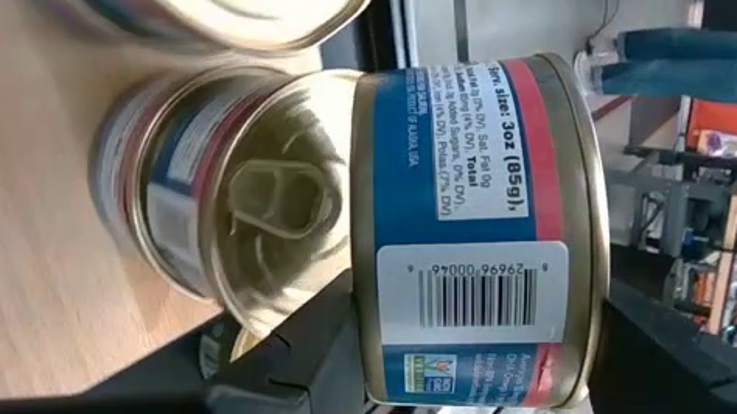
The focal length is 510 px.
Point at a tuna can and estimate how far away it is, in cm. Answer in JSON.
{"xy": [479, 224], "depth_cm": 8.4}
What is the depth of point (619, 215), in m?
3.466
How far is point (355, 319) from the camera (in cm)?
8.6
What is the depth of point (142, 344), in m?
0.202
